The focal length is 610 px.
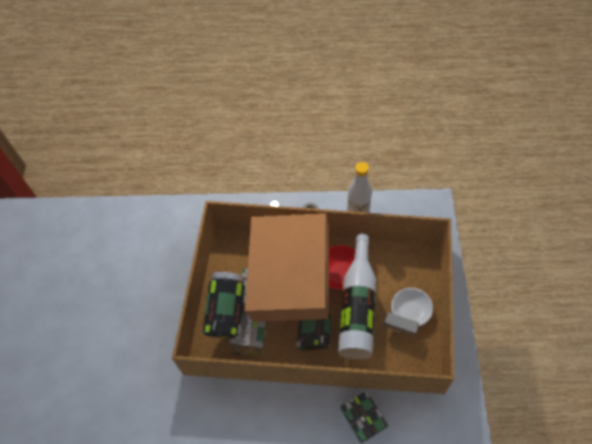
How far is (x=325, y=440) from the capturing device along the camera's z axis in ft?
4.299

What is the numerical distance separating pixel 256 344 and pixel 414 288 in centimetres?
41.8

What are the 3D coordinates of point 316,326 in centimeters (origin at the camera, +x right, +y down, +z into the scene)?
(4.8, 24.1, 139.3)

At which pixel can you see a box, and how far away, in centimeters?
[313, 334], 138.6 centimeters

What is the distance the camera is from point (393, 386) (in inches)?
52.52

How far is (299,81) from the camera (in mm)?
2685

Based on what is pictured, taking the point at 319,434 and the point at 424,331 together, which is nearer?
the point at 319,434

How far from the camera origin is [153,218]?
5.337 ft

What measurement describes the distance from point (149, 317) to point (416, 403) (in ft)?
2.174

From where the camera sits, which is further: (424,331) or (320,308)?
(424,331)

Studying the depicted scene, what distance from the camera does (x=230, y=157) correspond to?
2.485 m

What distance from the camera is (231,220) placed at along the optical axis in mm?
1560

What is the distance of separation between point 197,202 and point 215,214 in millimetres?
123

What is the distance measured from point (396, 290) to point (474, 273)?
31.26 inches

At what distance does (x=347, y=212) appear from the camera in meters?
1.472

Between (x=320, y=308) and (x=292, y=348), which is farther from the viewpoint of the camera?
(x=292, y=348)

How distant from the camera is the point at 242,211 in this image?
151.7 cm

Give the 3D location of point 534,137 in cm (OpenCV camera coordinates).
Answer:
(99.9, -35.4, 248.1)

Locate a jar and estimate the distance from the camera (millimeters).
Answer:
[224, 306], 1310 millimeters
